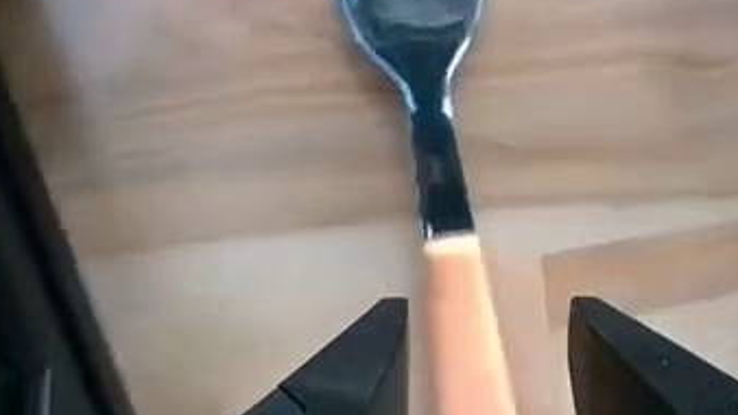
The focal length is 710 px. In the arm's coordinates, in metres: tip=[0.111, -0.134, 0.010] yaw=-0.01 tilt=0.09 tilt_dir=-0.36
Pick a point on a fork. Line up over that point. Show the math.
Fork: pixel (439, 182)
Spot straight below the gripper: (477, 266)
Offset right in the image ≈ -0.006 m
Offset up in the image ≈ 0.016 m
Image right, in the arm's axes = (cos(yaw), sin(yaw)) = (cos(-0.01), sin(-0.01)) = (1.000, -0.010)
Image up, in the arm's axes = (-sin(yaw), cos(yaw)) = (0.010, 1.000)
Move = offset right × image right + offset up × image up = -0.006 × (1.000, -0.010) + 0.016 × (0.010, 1.000) = (-0.006, 0.016) m
New position = tip + move = (0.111, -0.134) + (-0.006, 0.016) = (0.105, -0.118) m
Distance to move = √((-0.006)² + 0.016²) = 0.017 m
Lined up before moving (within 0.02 m)? 0.017 < 0.02, so yes
